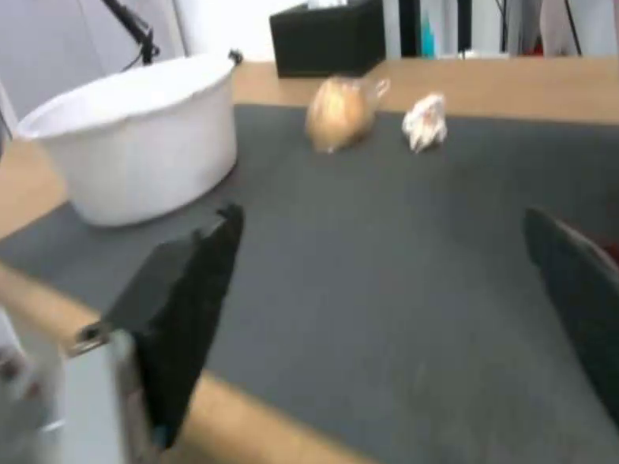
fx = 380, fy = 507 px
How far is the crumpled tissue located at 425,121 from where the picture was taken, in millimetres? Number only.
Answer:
454
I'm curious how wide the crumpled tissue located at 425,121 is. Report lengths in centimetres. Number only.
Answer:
5.3
